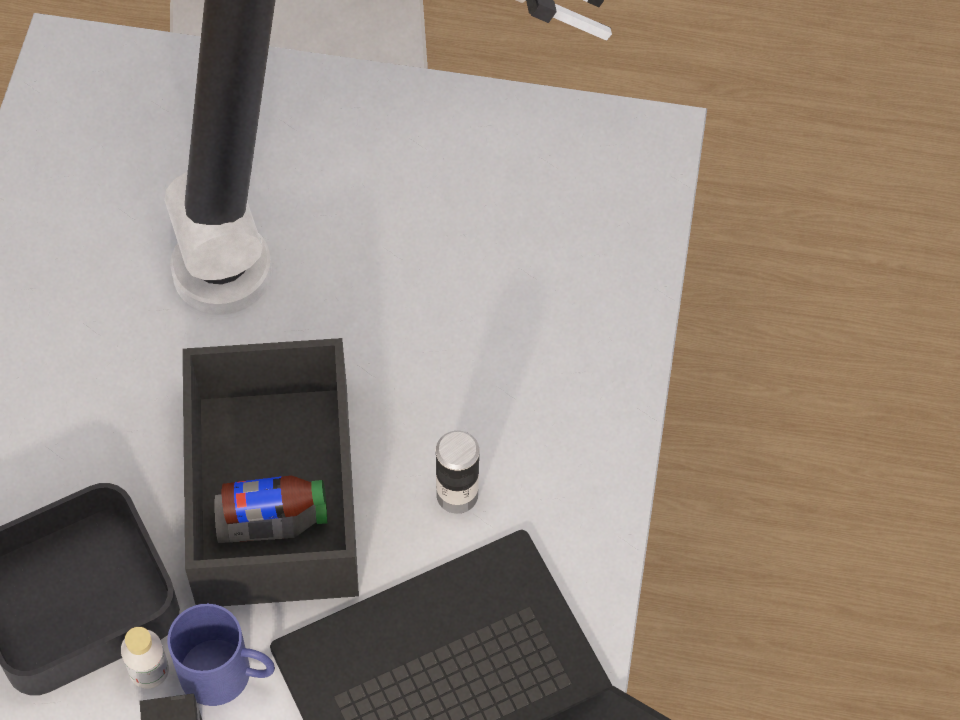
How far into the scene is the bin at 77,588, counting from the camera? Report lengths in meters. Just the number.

2.47

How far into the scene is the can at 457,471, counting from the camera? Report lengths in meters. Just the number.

2.42

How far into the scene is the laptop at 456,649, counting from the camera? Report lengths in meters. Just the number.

2.42

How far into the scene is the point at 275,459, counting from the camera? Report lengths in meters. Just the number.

2.56

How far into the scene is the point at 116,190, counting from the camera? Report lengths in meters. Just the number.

2.76

